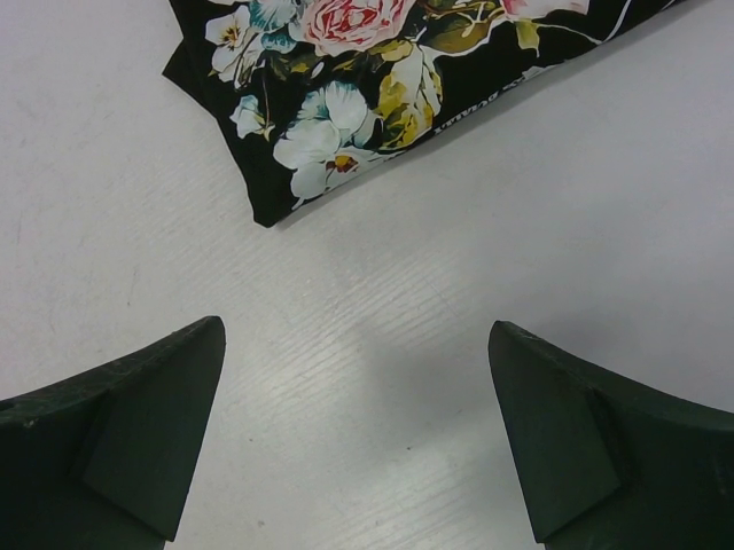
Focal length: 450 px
> Which lies at the greater depth: point (535, 81) or point (142, 279)? Tell me briefly.
My answer is point (142, 279).
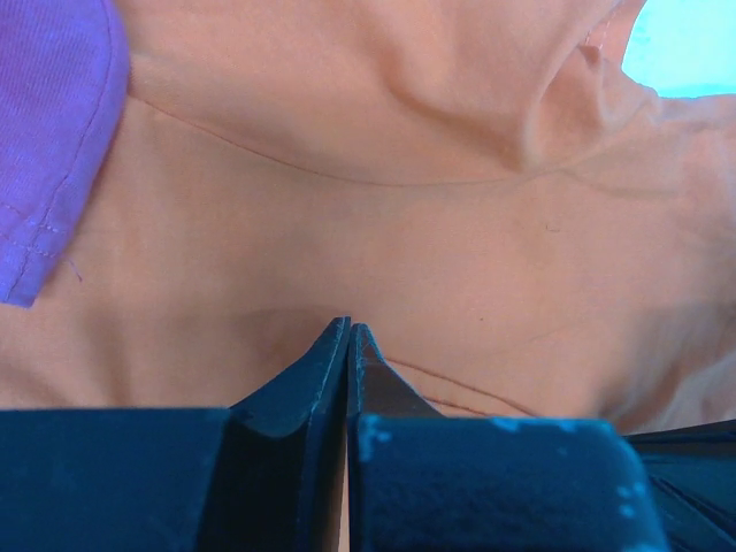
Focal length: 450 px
> Which lies at the greater depth: point (681, 167) or point (116, 291)? Tell me briefly.
My answer is point (681, 167).
